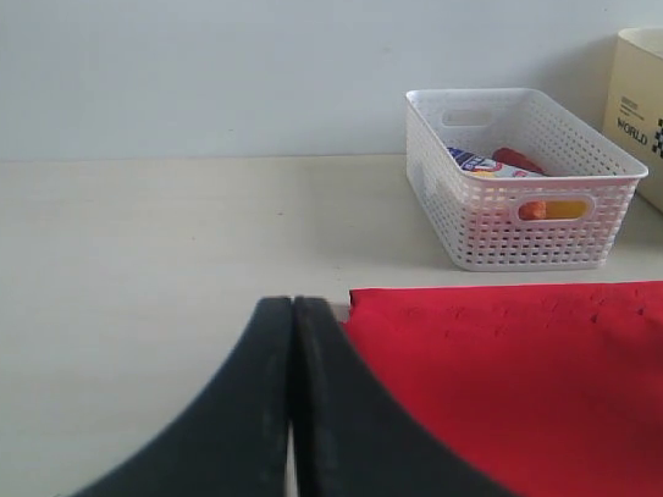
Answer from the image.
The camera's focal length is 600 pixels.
> Where would you grab the white perforated basket located at (471, 210), its left or right side, to pull it out toward the nearest side edge of the image?
(1) left
(2) right
2
> Which way must the camera pan, left or right, for the white perforated basket located at (471, 210) to arrive at the middle of the frame?
(1) left
(2) right
2
